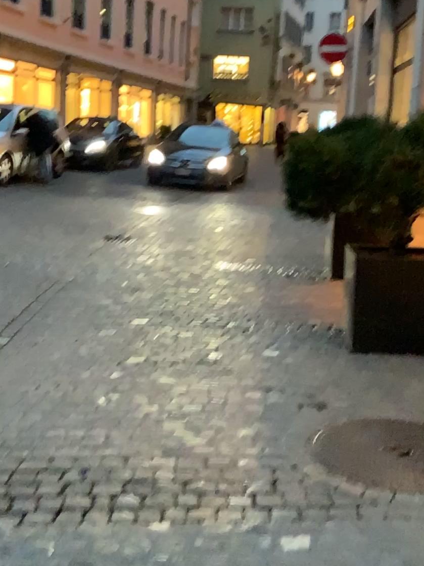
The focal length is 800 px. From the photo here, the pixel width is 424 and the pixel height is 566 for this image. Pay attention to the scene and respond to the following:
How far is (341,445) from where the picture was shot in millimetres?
3451

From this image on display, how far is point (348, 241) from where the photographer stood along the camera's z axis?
4.80 meters

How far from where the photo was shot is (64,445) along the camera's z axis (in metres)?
3.40

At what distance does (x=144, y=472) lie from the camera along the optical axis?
10.4 ft

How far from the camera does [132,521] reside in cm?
277

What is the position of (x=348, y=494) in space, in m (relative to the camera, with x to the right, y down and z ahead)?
(0.51, 0.78, 3.01)

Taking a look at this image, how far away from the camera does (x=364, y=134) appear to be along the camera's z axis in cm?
471

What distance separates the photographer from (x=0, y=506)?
287 centimetres

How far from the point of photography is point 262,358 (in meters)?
4.79

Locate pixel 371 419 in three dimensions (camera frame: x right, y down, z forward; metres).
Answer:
(0.75, 0.63, 3.80)

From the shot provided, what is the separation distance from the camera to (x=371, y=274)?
4.77 metres
